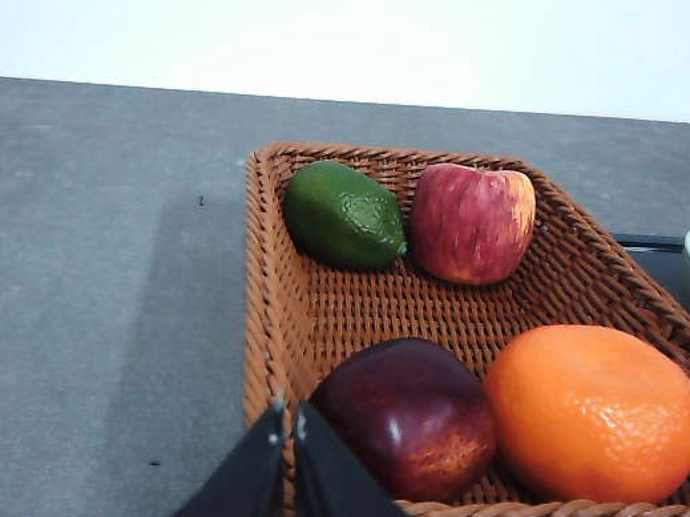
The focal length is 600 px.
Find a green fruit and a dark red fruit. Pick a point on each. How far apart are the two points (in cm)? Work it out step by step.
Green fruit: pixel (345, 215), depth ≈ 35.0 cm
Dark red fruit: pixel (411, 417), depth ≈ 19.9 cm
Difference across the image ≈ 8.3 cm
Depth difference = 35.0 − 19.9 = 15.1 cm
Total distance = √(difference across the image² + depth difference²) = √(8.3² + 15.1²) = 17.2 cm
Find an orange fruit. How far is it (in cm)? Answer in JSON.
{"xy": [596, 415], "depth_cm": 20.9}
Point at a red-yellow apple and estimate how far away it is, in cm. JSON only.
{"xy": [473, 222], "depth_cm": 33.3}
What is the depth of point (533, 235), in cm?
37.6
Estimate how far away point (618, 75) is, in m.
0.720
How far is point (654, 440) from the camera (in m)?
0.204
